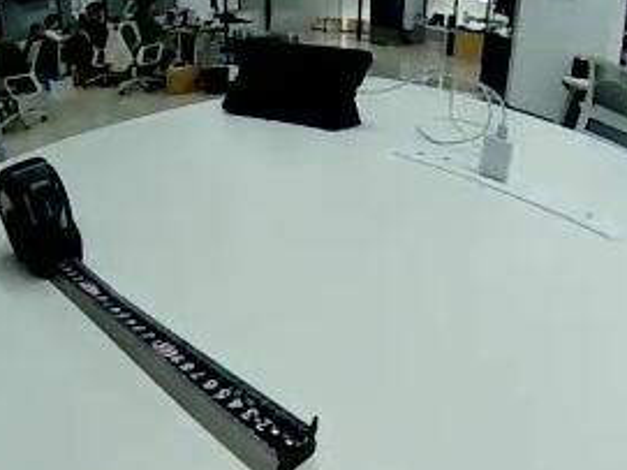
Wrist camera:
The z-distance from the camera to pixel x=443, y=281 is 359 millimeters.
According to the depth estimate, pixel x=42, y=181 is 333 millimeters from the camera.
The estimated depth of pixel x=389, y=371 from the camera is 267 millimeters.
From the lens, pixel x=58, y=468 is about 190 millimeters away.
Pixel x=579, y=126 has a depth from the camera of 2747 millimeters.
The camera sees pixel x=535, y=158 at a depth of 709 millimeters.
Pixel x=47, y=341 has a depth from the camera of 275 millimeters.
